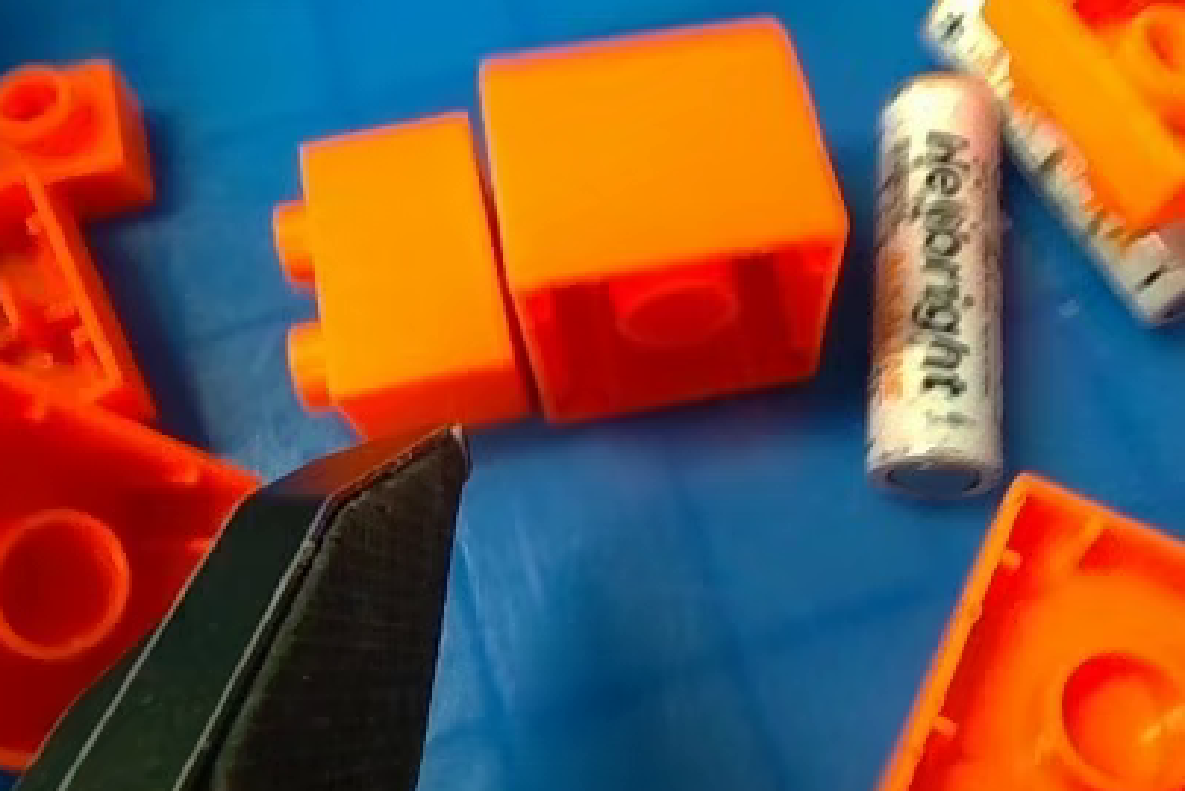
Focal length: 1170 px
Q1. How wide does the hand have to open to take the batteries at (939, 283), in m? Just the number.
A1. 0.014

